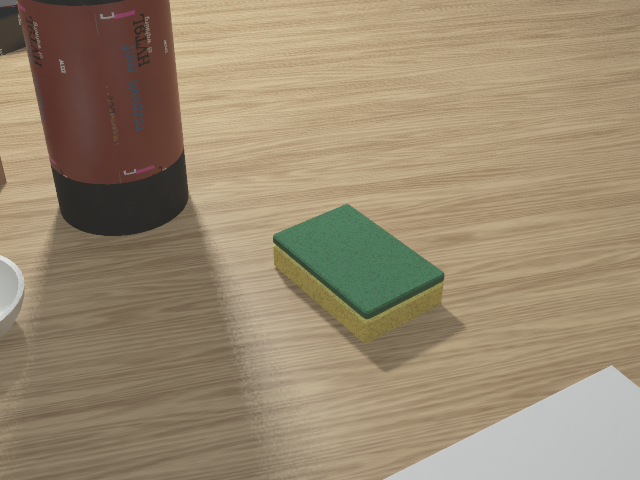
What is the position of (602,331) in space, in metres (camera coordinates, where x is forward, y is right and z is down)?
(0.487, 0.161, 0.052)

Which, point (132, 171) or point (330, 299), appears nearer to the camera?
point (330, 299)

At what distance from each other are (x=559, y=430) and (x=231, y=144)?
1.278ft

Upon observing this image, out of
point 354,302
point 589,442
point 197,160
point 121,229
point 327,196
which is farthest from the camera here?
point 197,160

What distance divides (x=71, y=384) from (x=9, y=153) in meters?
0.26

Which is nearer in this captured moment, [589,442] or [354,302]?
[589,442]

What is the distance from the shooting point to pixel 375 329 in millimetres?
474

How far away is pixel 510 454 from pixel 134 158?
307 mm

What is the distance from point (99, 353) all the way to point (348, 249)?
154mm

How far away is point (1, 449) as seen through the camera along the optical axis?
16.36 inches

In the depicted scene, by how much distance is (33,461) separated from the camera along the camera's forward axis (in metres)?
0.41

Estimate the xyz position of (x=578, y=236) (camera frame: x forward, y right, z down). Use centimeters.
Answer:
(56.2, 17.0, -0.2)

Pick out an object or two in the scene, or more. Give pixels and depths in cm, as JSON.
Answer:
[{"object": "sponge", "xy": [358, 271], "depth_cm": 49.1}]

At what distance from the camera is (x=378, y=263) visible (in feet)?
1.63

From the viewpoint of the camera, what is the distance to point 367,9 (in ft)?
2.91

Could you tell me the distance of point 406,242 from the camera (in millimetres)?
556

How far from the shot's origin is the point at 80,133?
516 millimetres

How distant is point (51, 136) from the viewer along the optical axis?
1.742 ft
